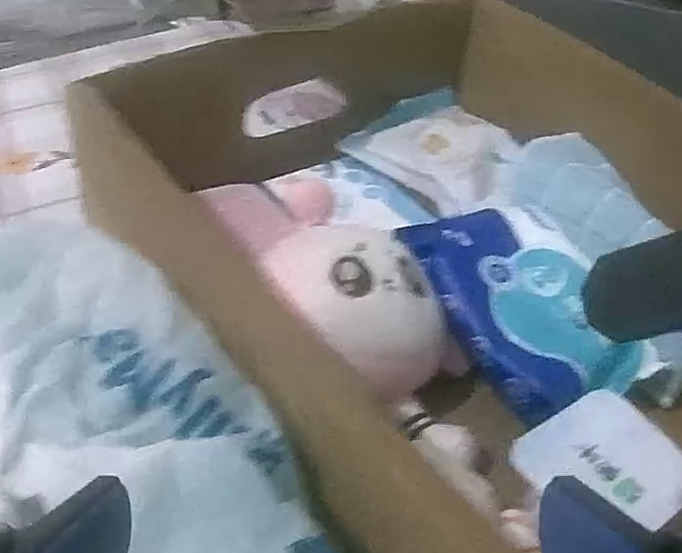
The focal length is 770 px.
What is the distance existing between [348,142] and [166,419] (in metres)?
0.273

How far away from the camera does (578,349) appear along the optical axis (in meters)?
0.331

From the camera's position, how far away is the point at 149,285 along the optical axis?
266mm

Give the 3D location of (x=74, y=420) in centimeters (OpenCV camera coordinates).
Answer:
(-7.9, 4.2, 21.3)

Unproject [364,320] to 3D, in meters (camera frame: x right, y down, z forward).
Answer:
(0.009, 0.018, 0.305)

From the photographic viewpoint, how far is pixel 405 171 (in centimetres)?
44.5

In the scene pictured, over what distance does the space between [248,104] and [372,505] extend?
268 millimetres

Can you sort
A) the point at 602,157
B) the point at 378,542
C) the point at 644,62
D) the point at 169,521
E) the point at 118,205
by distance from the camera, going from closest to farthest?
1. the point at 169,521
2. the point at 378,542
3. the point at 118,205
4. the point at 602,157
5. the point at 644,62

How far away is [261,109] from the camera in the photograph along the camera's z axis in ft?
1.447

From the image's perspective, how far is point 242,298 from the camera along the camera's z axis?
0.828 feet

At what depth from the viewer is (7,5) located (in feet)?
5.738

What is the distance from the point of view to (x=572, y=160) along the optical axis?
0.406 metres

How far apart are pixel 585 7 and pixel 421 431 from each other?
900 millimetres

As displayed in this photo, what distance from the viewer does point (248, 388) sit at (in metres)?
0.246

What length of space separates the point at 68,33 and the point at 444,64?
150.1cm

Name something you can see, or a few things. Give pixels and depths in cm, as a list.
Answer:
- crinkly plastic bag (82, 391): 22.4 cm
- cardboard box (164, 186): 28.8 cm
- small white packet (606, 458): 26.8 cm

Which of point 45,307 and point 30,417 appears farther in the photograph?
point 45,307

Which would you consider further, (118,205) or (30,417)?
(118,205)
